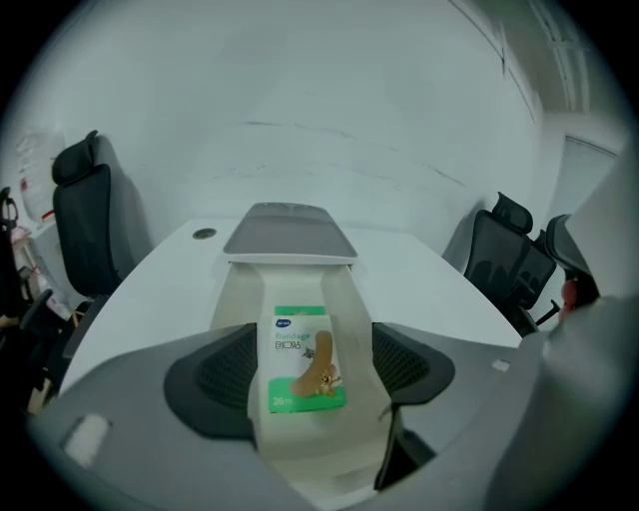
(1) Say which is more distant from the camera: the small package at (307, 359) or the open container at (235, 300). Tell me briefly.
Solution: The open container is the farther one.
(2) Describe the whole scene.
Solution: A box of bandages sits in an open pale container on a white table, between the dark pads of a gripper. Black office chairs stand on both sides of the table. Behind it is a plain light wall with a few scuff marks.
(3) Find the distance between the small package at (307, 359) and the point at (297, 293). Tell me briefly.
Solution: About 4.5 inches.
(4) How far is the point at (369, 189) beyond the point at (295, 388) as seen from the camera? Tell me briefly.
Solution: Around 15.7 inches deeper.
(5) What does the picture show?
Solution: A gripper is positioned around a green and white bandage box in an open container on a white table.
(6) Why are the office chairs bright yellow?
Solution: The office chairs are black, not yellow.
